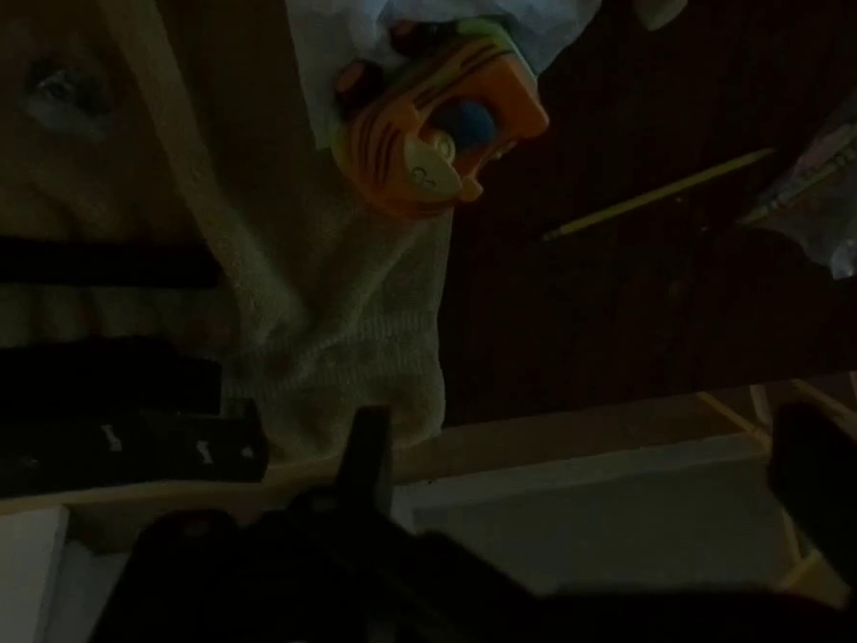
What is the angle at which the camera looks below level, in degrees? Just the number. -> 45
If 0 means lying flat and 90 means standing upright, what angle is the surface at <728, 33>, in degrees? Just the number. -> 0
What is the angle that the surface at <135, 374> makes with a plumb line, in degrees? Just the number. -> 9
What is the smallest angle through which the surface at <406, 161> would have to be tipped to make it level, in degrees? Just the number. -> 17
